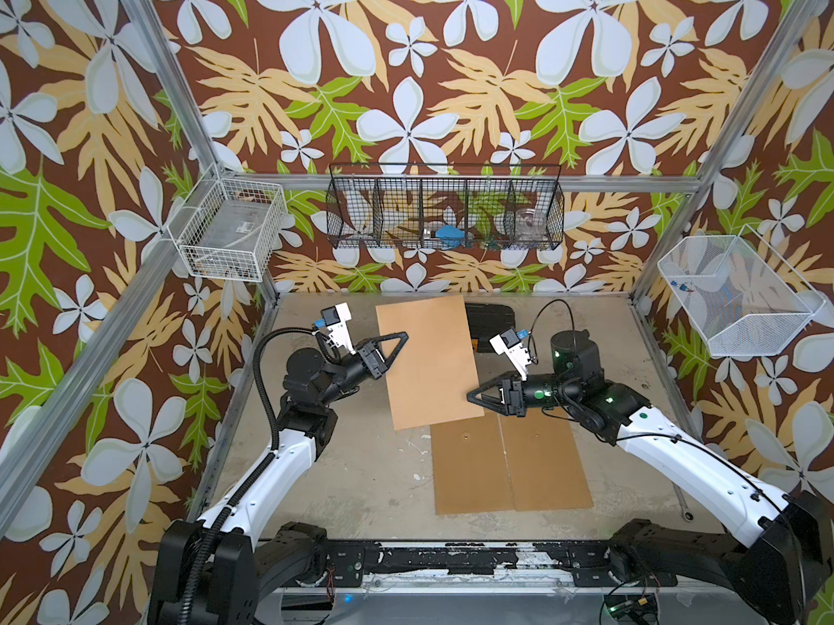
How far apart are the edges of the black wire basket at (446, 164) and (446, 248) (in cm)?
21.0
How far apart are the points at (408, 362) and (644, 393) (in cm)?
68.4
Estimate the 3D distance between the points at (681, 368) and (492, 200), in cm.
69.6
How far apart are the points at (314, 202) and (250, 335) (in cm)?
45.0
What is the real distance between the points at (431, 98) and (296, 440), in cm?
73.5
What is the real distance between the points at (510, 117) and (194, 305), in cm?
83.0
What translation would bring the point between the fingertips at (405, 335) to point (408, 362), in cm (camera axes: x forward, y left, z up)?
0.2, -0.5, -5.2
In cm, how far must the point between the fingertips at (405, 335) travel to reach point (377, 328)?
5.4
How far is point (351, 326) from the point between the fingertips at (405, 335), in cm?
10.4
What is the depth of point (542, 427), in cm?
94.9
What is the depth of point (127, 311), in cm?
63.8
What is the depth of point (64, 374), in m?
0.56
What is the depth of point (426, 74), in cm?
77.8
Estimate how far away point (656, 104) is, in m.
0.83
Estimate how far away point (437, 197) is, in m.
0.97
